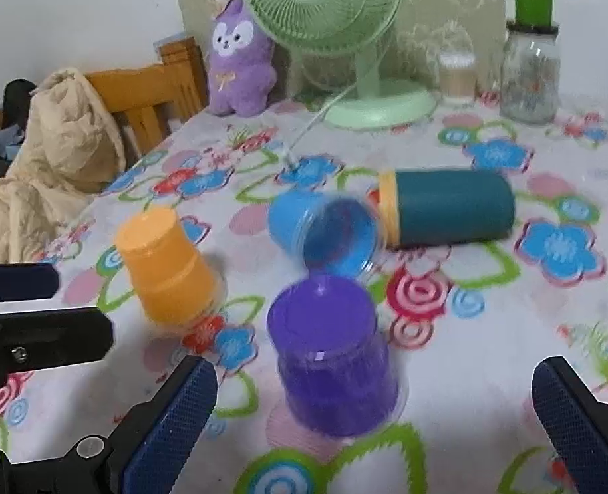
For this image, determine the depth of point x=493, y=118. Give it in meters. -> About 0.504 m from the camera.
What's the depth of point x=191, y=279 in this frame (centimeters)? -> 30.1 cm.
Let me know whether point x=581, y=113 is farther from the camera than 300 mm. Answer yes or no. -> yes
